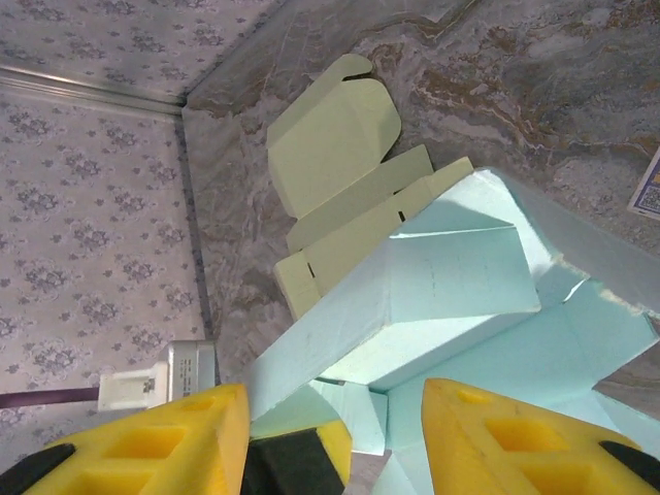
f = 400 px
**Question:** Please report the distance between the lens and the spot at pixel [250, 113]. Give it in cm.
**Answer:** Approximately 58.7 centimetres.

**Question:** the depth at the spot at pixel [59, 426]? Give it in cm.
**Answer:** About 55.3 centimetres from the camera.

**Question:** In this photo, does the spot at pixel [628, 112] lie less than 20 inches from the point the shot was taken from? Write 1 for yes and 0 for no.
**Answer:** 1

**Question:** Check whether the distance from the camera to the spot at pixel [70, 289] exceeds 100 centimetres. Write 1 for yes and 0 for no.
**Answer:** 0

